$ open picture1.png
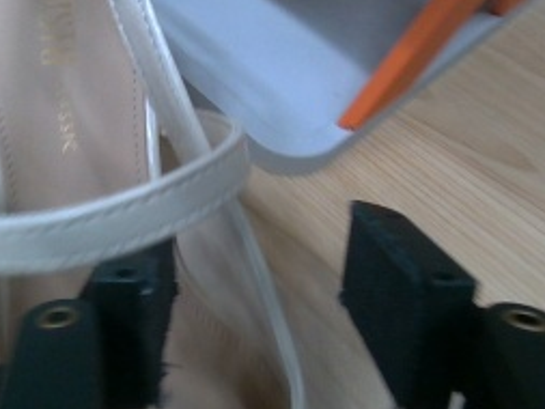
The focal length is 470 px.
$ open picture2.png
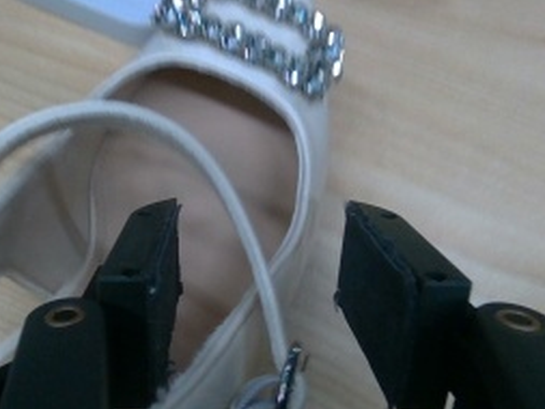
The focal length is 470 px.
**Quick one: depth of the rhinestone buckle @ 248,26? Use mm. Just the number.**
141

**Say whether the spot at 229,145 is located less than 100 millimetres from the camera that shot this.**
Nope.

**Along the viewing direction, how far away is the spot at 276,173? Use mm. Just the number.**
171

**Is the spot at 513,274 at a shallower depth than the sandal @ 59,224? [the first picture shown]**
Nope.

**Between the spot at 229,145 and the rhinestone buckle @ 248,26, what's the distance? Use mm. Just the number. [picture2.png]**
45

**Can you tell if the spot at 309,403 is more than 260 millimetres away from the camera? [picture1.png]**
Nope.

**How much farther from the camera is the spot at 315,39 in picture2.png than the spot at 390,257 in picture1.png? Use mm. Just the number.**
60

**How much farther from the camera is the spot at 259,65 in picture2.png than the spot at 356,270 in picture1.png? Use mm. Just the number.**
36

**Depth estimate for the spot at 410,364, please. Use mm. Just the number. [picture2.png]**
77

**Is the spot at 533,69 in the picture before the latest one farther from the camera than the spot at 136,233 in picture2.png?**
Yep.

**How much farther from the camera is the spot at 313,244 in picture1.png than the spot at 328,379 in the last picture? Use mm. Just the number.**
23

